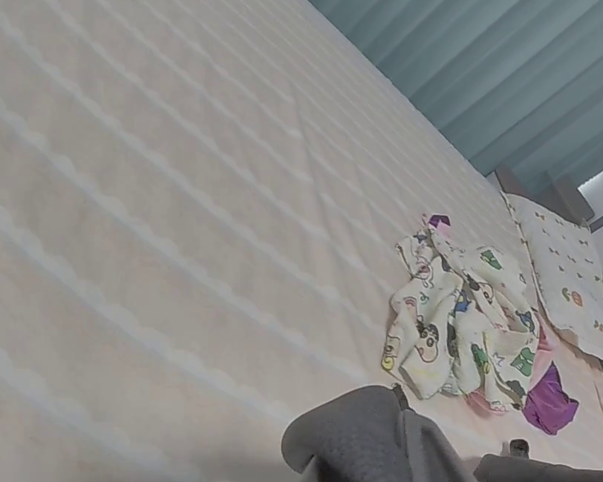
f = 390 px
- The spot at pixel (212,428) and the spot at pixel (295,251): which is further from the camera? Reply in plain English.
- the spot at pixel (295,251)
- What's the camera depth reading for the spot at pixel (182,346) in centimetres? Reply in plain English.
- Around 29.3 cm.
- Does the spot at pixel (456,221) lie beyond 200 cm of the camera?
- no
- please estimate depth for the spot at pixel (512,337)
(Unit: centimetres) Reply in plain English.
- Somewhere near 46.1 cm.
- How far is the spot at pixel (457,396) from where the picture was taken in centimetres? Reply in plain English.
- Depth: 46.8 cm.
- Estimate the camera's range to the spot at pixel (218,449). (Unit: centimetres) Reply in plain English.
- Somewhere near 26.3 cm.
